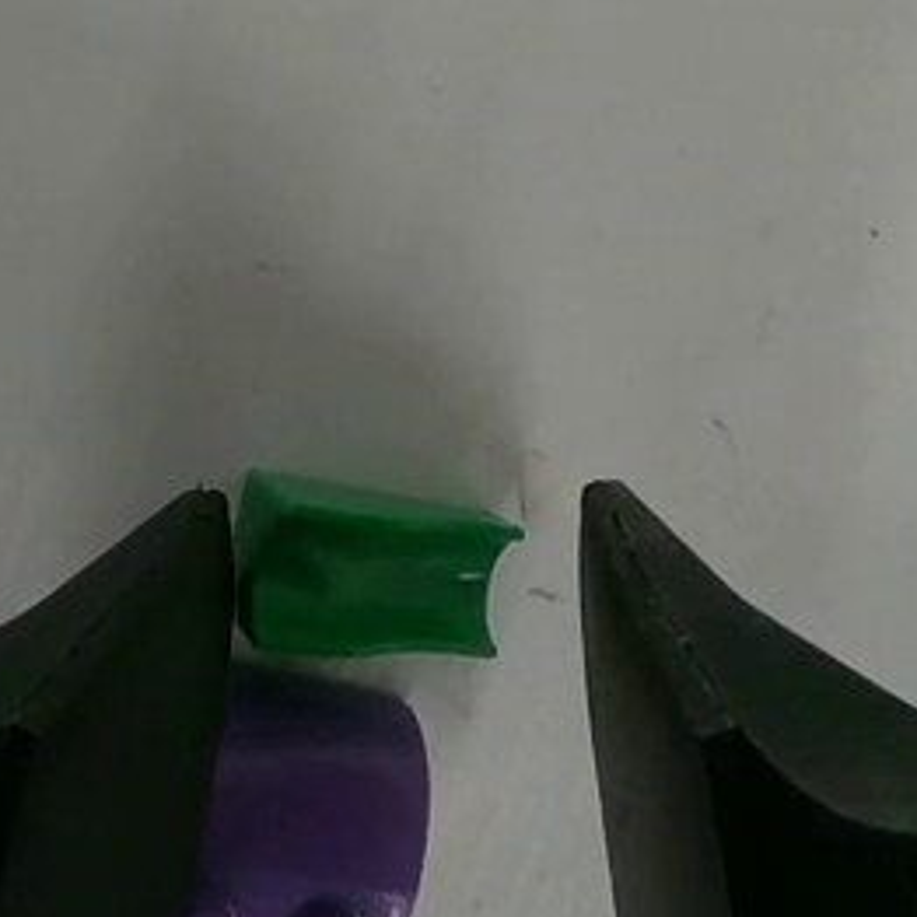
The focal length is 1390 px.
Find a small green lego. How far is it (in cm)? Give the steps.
Location: (362, 575)
Opposite edges: (236, 558), (487, 603)
Size in the image = √((487 - 236)² + (603 - 558)²) = 255 px
Physical size ≈ 2.9 cm
Distance = focal length · physical size / size in the image = 1390 · 2.9 / 255 = 15.8 cm
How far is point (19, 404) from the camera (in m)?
0.147
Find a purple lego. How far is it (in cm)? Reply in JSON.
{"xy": [313, 897], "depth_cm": 14.4}
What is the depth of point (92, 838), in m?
0.095
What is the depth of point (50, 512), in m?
0.149
